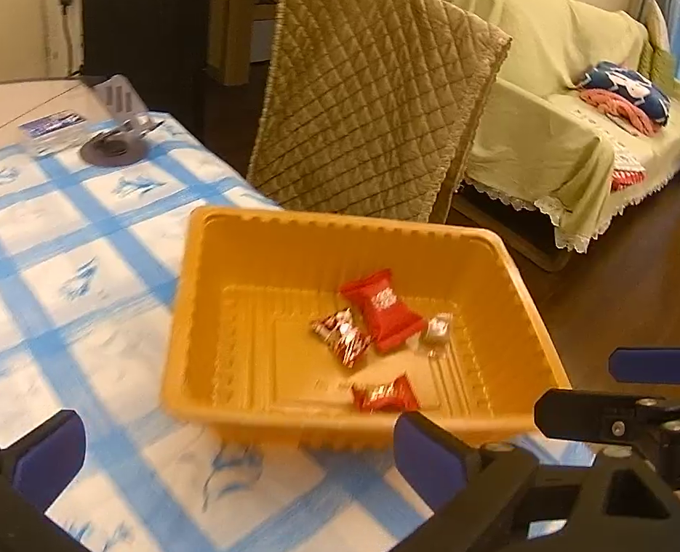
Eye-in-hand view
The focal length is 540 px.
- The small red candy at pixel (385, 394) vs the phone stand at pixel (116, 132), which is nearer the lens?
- the small red candy
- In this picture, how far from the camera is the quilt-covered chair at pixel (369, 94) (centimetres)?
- 88.7 centimeters or so.
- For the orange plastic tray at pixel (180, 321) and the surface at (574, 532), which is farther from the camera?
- Probably the orange plastic tray at pixel (180, 321).
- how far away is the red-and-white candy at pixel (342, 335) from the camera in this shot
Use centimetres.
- About 42.0 centimeters from the camera.
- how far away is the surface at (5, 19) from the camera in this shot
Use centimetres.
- It's about 97.4 centimeters away.
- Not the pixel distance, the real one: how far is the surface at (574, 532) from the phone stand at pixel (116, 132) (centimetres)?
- 63.9 centimeters or so.
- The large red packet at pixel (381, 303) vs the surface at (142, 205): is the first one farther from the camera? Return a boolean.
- False
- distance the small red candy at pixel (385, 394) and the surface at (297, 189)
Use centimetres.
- 73.7 centimeters
